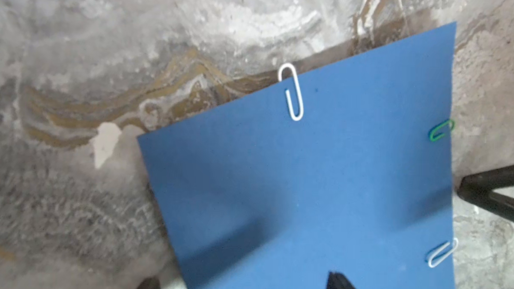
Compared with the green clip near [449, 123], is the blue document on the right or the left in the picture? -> left
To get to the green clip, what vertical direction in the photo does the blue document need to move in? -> up
